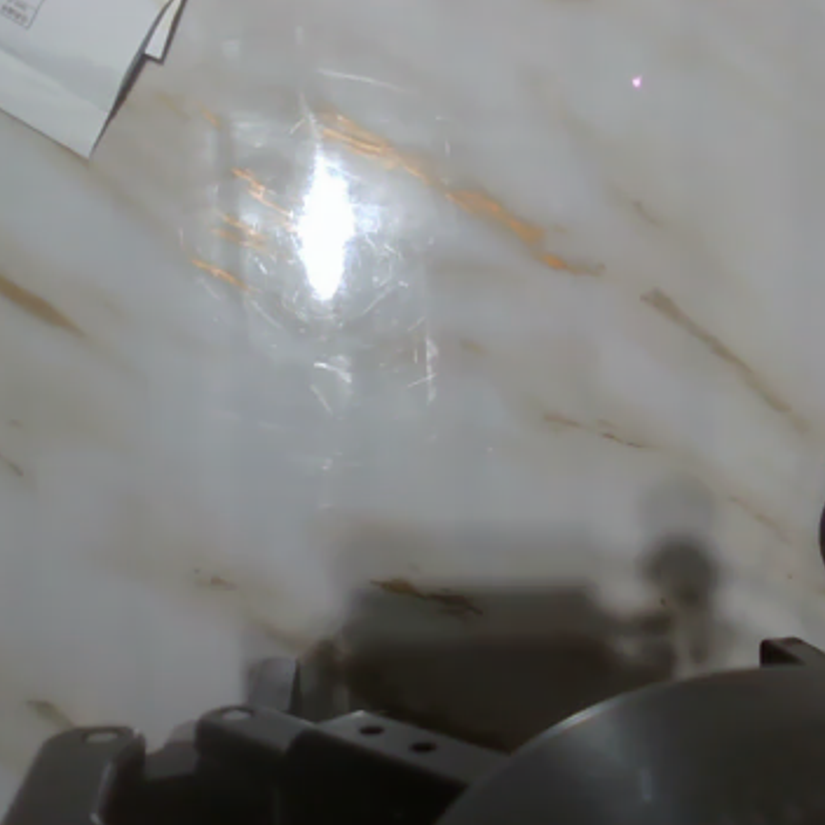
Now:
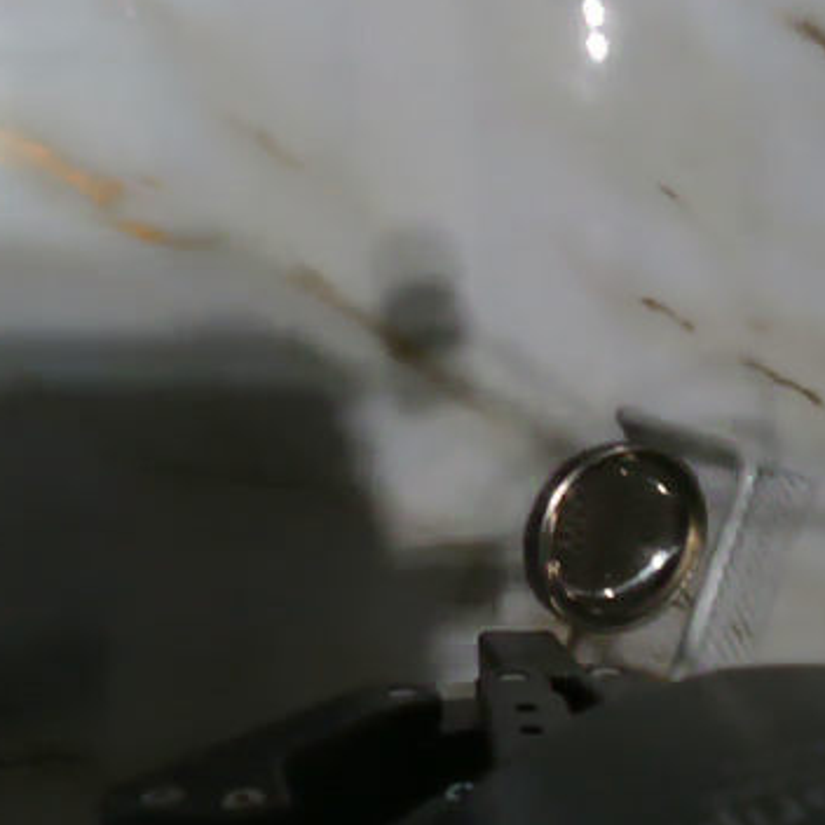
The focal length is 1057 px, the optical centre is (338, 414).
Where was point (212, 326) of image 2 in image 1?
[590, 327]
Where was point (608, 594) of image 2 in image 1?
out of view
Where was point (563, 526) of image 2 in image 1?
out of view
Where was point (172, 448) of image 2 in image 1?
[554, 405]
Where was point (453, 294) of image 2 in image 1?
[771, 324]
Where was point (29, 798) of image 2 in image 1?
[430, 628]
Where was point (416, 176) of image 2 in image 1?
[747, 240]
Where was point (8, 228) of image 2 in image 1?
[470, 252]
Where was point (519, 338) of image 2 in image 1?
[823, 363]
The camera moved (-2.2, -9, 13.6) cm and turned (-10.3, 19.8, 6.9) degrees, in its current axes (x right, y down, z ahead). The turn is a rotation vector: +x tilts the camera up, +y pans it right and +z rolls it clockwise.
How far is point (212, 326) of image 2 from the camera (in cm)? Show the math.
Same point in image 1: (590, 327)
Lens distortion: small
Without the rotation = (590, 327) rotated by (10.3, -19.8, -6.9) degrees = (197, 125)
Disparity in y = 125 - 326 = -201 px
Pixels from centre = 125 - 414 = -289 px
Depth = (focal length * move down - pixels from centre * move ahead) / disparity = (1057 * (-9) - (-289) * 13.6) / (-201) = (-9513 - (-3930.4)) / (-201) = -5582.6 / (-201) = 27.8 cm
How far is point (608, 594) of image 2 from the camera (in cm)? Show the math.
Same point in image 1: out of view, so can't triangulate
Depth ≈ 33.5 cm
